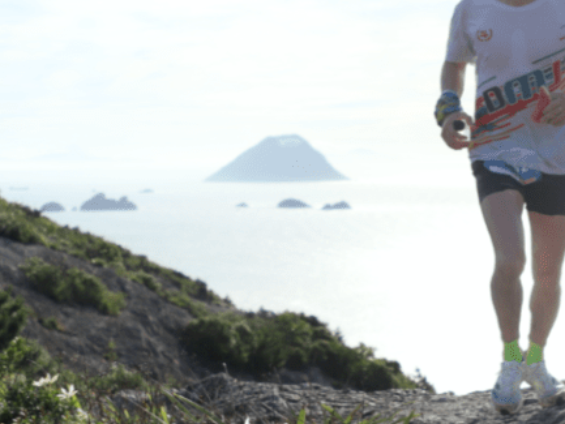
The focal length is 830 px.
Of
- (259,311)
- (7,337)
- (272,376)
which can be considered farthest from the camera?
(259,311)

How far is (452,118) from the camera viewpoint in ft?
14.4

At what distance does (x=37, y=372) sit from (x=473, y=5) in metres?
6.47

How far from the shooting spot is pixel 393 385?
12.9 m

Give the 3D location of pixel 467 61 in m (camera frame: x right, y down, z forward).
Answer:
(1.07, -0.87, 4.64)

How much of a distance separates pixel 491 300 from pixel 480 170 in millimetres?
696

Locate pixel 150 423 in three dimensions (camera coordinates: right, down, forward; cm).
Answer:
(-56, 91, 370)

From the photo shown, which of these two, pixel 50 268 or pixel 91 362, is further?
pixel 50 268

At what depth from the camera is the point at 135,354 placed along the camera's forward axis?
15.5 m

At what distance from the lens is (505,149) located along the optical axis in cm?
427

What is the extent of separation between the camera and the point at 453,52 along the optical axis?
4599 millimetres

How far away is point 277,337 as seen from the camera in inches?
608

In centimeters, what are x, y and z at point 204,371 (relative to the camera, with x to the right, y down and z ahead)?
(-142, 296, 1584)

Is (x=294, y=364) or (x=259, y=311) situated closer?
(x=294, y=364)

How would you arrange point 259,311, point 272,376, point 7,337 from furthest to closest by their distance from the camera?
point 259,311
point 272,376
point 7,337

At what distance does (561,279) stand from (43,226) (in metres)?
20.5

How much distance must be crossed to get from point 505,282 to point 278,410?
53.9 inches

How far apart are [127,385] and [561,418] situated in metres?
6.23

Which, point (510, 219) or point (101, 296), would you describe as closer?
point (510, 219)

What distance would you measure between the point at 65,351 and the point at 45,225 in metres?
10.1

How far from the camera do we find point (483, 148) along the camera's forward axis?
171 inches

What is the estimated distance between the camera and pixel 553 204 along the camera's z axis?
426cm

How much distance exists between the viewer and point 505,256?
4170 millimetres
